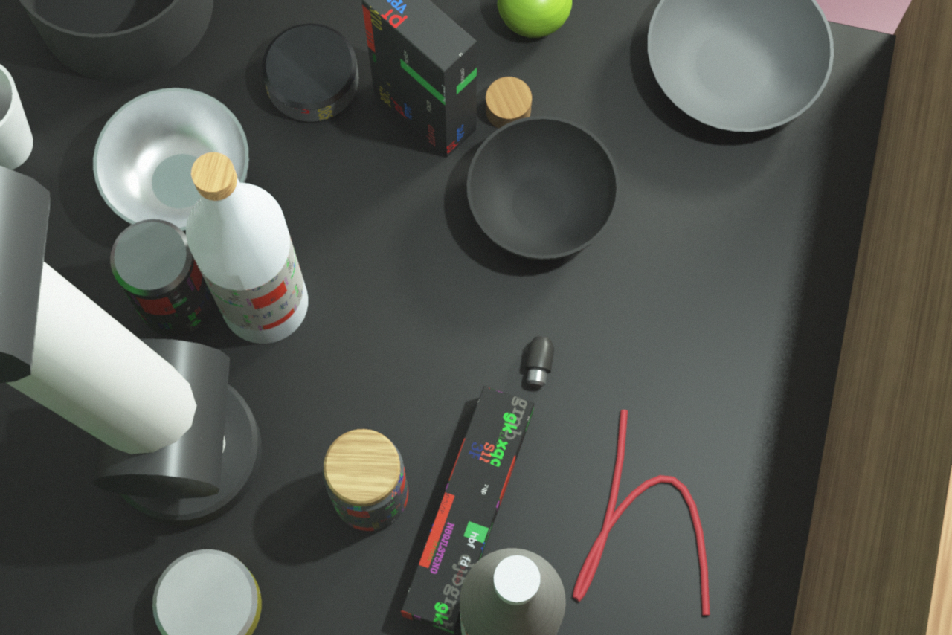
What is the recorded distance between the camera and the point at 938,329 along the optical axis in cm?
105.0

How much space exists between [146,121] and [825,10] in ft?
3.560

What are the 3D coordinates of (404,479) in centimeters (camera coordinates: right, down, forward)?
(-5.7, 12.9, 130.0)

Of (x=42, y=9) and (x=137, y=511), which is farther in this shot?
(x=42, y=9)

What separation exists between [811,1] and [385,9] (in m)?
0.407

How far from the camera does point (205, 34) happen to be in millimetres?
1507

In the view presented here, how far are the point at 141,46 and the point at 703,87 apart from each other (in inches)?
19.86

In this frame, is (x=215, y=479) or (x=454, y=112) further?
(x=454, y=112)

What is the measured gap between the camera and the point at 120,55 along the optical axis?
4.719ft

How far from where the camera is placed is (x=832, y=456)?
134.2 cm

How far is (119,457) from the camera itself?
122.8 cm

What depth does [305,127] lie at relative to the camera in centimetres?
148.0

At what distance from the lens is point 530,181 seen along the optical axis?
1.461m

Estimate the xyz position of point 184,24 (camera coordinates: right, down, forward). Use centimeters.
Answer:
(-26.0, -26.0, 145.2)

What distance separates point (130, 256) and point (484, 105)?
36.4 centimetres

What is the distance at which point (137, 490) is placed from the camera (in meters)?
1.281

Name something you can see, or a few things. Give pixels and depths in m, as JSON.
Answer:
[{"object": "can", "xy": [161, 277], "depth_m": 1.309}, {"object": "plug", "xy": [539, 360], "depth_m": 1.393}]
